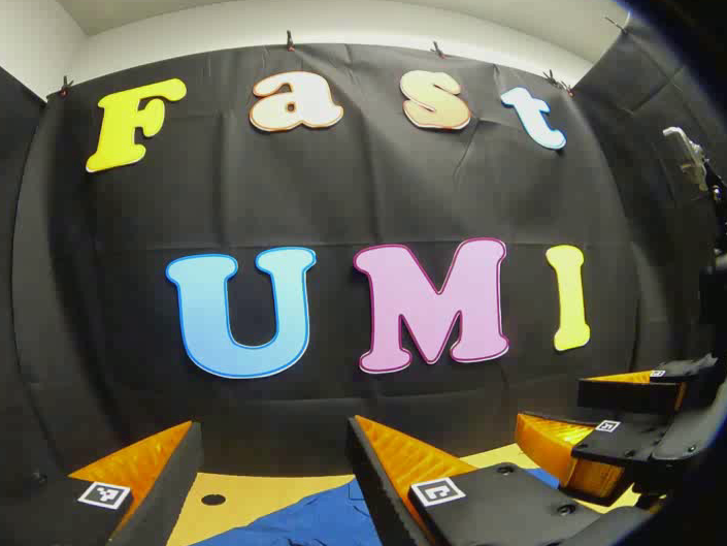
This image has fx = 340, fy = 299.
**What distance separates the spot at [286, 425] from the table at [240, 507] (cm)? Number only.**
24.4

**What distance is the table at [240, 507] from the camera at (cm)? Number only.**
48.6

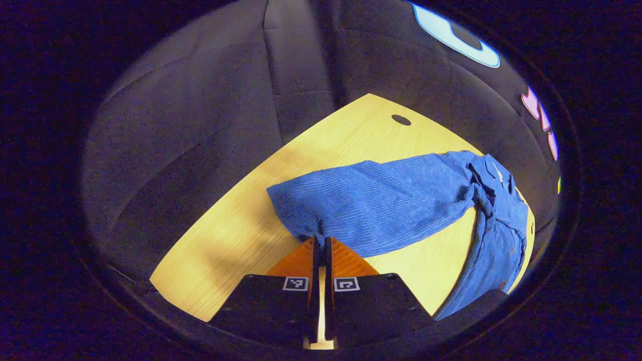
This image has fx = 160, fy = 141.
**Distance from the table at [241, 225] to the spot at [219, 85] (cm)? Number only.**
48.2

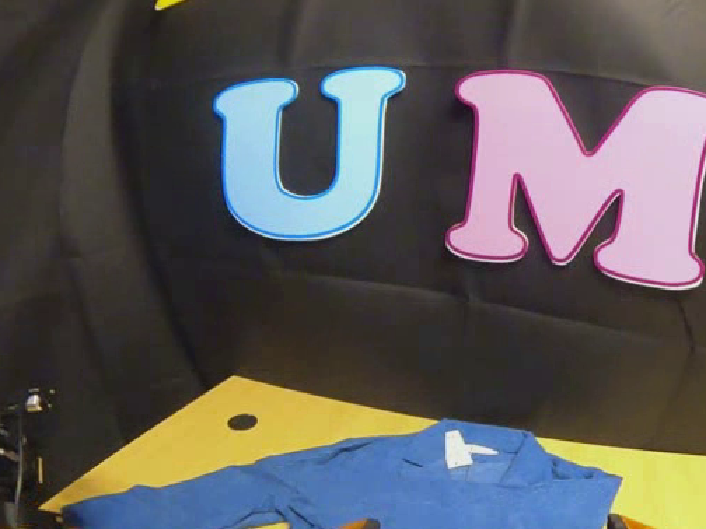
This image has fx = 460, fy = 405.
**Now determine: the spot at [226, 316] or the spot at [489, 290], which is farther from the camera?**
spot at [226, 316]

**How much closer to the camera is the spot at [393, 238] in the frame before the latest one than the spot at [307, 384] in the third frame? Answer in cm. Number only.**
65.7

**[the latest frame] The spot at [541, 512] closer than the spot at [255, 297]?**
Yep

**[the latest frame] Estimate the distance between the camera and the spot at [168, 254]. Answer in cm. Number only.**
86.8

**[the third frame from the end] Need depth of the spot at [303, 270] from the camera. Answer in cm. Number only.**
69.7

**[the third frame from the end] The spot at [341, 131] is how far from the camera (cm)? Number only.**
75.7

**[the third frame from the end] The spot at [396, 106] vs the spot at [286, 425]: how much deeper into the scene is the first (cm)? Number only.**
12.3

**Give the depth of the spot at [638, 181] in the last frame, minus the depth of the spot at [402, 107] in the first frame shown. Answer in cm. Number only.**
-30.8

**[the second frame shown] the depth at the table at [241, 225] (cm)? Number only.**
16.4

